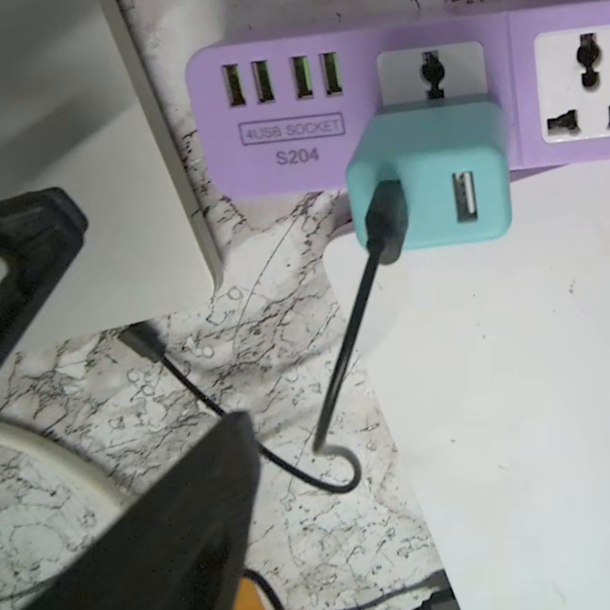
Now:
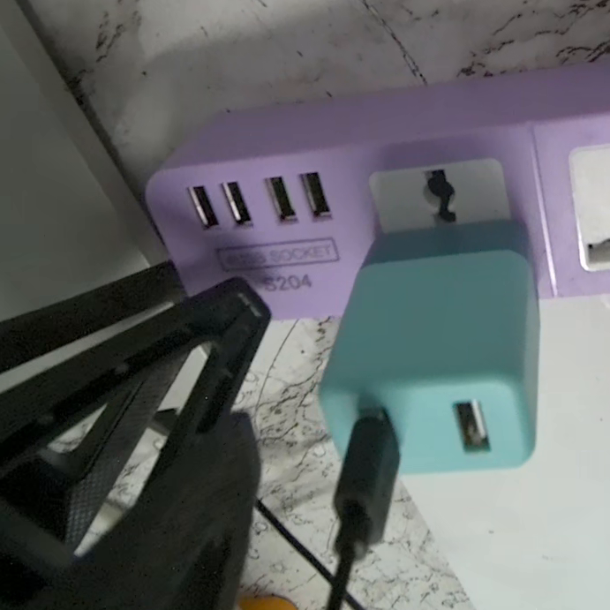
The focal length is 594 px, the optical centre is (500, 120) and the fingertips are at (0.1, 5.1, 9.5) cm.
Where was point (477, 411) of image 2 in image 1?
[469, 182]
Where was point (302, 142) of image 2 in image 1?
[322, 29]
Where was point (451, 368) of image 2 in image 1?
[451, 145]
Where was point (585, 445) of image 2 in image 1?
[540, 331]
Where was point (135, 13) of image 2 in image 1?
out of view
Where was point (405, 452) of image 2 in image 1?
[412, 220]
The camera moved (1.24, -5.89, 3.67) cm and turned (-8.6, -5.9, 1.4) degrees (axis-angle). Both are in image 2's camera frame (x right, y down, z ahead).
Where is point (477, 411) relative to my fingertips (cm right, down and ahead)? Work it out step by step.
Same point in image 1: (469, 182)
Lens distortion: small
With the camera's turn undone = (469, 182) rotated by (8.6, 5.9, -1.4) degrees = (531, 93)
Parallax in y = 93 − 411 = -318 px
Pixels from centre = 93 − 120 = -27 px
Depth = (focal length × move down − pixels from centre × move ahead) / parallax = (594 × (-5.89) − (-27) × 3.67) / (-318) = (-3498.66 − (-99.09)) / (-318) = -3399.57 / (-318) = 10.7 cm
Right of the camera ≈ -0.4 cm
Down from the camera ≈ 4.9 cm
From the fingertips = (right, down, depth) − fingertips = (-0.4, 4.9, 10.7) − (0.1, 5.1, 9.5) = (-0.5, -0.2, 1.2) cm
Between the fingers? maybe
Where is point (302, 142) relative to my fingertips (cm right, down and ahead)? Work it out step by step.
Same point in image 1: (322, 29)
Lens distortion: small
With the camera's turn undone = (322, 29) rotated by (8.6, 5.9, -1.4) degrees = (379, -58)
Parallax in y = -58 − 142 = -200 px
Pixels from centre = -58 − 120 = -178 px
Depth = (focal length × move down − pixels from centre × move ahead) / parallax = (594 × (-5.89) − (-178) × 3.67) / (-200) = (-3498.66 − (-653.26)) / (-200) = -2845.4 / (-200) = 14.2 cm
Right of the camera = (x − centre x) × depth / focal length = (302 − 500) × 14.2 / 594 = -4.7 cm
Down from the camera = (y − centre y) × depth / focal length = (142 − 120) × 14.2 / 594 = 0.5 cm
From the fingertips = (right, down, depth) − fingertips = (-4.7, 0.5, 14.2) − (0.1, 5.1, 9.5) = (-4.8, -4.6, 4.7) cm
Between the fingers? no
